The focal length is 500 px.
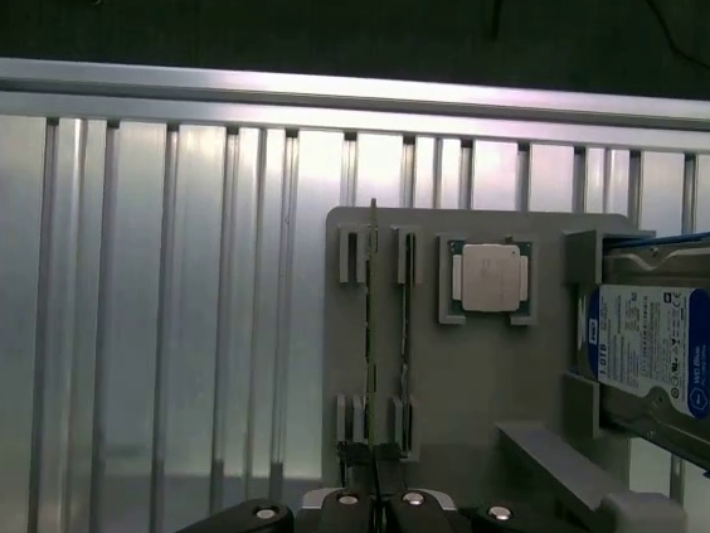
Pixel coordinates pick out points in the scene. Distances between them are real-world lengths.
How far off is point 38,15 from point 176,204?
3.829ft

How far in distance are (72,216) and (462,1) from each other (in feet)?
3.87

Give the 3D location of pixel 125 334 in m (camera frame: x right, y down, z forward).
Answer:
(-0.153, 0.045, 0.325)

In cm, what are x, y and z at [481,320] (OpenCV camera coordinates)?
(8.4, 3.6, 33.1)

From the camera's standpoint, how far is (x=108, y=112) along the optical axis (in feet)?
1.07

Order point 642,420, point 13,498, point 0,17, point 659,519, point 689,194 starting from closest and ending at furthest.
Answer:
point 659,519 → point 642,420 → point 13,498 → point 689,194 → point 0,17

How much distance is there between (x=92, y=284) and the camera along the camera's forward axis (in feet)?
1.06

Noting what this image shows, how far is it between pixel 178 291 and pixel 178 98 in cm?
13.1

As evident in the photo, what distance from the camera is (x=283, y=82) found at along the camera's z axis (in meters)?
0.34

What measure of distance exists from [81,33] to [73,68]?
40.58 inches

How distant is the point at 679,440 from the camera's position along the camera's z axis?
0.23m

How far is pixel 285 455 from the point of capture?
32.8 cm

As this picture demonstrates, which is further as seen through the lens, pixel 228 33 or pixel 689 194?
pixel 228 33

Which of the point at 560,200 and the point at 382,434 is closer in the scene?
the point at 382,434

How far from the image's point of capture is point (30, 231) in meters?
0.32

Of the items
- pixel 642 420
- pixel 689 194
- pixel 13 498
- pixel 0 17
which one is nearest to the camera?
pixel 642 420

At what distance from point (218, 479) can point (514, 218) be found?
10.42 inches

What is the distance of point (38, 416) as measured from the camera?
1.052 ft

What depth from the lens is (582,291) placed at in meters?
0.32

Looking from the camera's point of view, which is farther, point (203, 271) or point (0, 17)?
point (0, 17)

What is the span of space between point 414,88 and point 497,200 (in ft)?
0.31

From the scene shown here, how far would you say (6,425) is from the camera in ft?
1.05

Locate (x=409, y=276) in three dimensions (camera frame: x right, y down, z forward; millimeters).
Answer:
(34, 6, 310)
